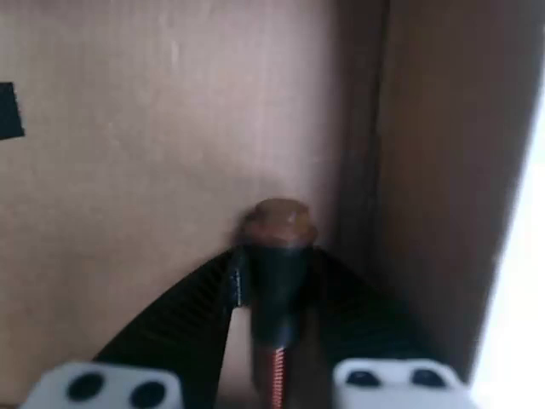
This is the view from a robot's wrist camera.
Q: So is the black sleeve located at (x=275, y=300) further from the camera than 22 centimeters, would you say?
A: No.
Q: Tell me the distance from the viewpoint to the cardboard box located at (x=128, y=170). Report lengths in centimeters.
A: The camera is 13.5 centimeters from the cardboard box located at (x=128, y=170).
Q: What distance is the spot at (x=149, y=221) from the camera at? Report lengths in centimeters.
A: The spot at (x=149, y=221) sits about 13.7 centimeters away.
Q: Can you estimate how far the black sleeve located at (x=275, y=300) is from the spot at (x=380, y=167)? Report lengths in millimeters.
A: My estimate is 57 millimeters.
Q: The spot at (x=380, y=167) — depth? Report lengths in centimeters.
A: That's 13.1 centimeters.
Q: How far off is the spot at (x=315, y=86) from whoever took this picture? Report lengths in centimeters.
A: Depth: 13.0 centimeters.
